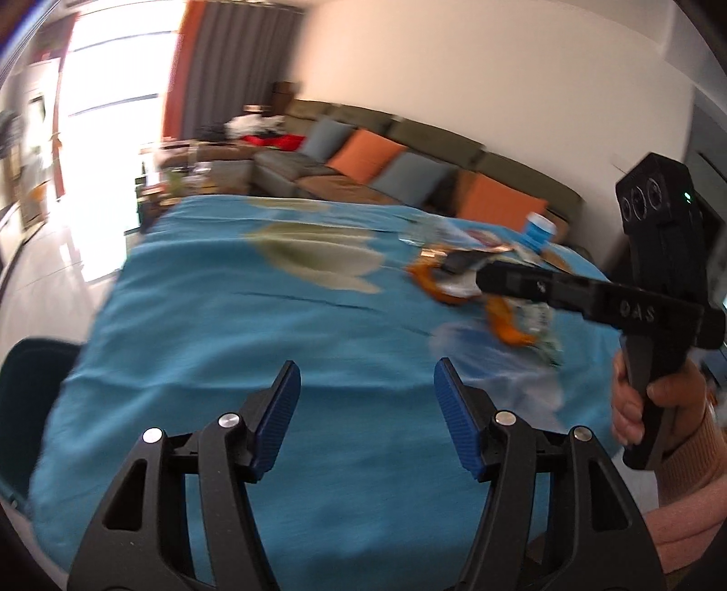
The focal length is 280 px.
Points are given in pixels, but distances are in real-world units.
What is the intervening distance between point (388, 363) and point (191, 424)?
13.9cm

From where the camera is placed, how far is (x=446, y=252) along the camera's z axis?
27.9cm

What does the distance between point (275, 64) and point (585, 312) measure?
421.6cm

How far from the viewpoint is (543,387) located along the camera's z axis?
0.695ft

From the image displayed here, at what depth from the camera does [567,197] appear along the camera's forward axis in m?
1.27

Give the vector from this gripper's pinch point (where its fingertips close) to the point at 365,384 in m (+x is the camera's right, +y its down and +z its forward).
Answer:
(-0.001, 0.027, 0.046)

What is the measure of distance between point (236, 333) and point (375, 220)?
11.23 inches

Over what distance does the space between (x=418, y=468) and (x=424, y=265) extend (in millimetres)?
200

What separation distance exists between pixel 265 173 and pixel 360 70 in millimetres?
1462

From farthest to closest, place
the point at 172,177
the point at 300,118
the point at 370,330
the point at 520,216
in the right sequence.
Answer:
the point at 300,118 > the point at 520,216 > the point at 172,177 > the point at 370,330

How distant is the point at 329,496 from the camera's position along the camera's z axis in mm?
112

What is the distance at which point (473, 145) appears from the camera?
1.59 meters

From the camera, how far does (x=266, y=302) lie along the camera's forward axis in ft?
0.71

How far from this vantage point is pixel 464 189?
155.7 centimetres

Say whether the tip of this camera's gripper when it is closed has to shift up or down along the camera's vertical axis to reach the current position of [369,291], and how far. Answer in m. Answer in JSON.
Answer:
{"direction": "up", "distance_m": 0.034}

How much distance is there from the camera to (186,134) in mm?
2523

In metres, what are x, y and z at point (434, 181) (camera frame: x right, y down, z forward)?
(0.404, -0.672, 1.581)

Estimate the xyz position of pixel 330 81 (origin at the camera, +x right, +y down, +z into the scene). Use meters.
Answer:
(-0.415, -2.319, 2.428)

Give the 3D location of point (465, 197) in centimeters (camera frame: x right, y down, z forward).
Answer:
(59.1, -56.3, 154.8)

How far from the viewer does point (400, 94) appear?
6.375 feet

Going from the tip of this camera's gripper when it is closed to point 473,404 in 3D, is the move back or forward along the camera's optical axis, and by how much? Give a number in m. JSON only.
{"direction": "back", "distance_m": 0.045}

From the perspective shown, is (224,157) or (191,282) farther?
(224,157)

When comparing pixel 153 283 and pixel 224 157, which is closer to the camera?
pixel 153 283

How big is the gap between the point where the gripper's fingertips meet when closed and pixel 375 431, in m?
0.05

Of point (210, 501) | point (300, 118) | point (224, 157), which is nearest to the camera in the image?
point (210, 501)

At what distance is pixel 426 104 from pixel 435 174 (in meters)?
0.81

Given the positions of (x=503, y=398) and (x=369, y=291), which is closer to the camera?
(x=503, y=398)
